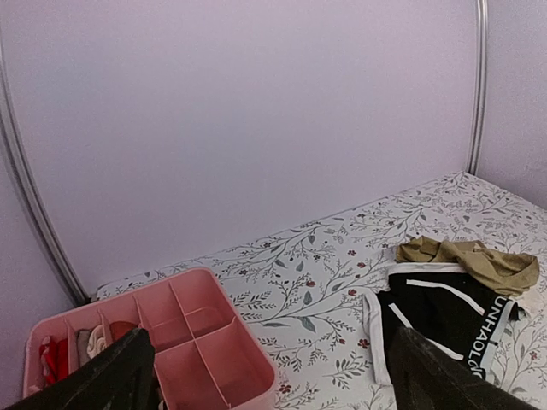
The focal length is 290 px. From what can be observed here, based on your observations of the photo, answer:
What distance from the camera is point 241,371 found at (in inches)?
13.36

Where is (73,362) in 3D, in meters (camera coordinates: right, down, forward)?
(-0.258, 0.212, 0.280)

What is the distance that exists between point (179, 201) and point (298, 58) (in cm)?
34.7

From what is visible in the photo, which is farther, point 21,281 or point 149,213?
point 149,213

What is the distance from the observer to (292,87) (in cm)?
52.0

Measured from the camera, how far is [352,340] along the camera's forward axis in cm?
37.4

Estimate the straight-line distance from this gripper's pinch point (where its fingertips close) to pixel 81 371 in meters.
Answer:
0.063

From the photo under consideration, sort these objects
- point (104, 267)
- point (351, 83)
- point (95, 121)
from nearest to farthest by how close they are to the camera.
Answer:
point (95, 121)
point (104, 267)
point (351, 83)

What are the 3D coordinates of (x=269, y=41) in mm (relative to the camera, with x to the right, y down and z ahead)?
(-3, -284, 467)

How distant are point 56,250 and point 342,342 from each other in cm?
51.3

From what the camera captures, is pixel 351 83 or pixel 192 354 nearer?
pixel 192 354

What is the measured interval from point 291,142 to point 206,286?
316 millimetres

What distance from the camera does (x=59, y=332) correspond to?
323mm

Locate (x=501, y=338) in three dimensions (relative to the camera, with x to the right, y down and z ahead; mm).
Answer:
(349, 209, 312)

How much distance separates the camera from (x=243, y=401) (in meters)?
0.303

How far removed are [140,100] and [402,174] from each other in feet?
2.159

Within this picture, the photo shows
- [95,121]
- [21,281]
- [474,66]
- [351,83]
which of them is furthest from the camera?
[474,66]

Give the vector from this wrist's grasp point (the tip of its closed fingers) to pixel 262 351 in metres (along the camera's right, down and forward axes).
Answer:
(-0.009, 0.111, 0.193)

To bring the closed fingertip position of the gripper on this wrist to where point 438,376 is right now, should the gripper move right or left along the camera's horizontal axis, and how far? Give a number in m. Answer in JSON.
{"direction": "right", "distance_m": 0.045}

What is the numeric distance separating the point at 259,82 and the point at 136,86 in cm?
21.3

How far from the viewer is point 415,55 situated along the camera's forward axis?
60.1 centimetres

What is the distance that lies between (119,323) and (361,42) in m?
0.685

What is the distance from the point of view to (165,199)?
507 millimetres

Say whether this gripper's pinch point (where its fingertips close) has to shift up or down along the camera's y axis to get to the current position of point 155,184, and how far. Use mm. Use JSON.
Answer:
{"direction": "up", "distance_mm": 80}

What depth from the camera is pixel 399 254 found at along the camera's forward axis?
1.631 ft

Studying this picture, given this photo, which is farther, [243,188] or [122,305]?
[243,188]

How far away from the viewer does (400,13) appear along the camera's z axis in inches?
21.20
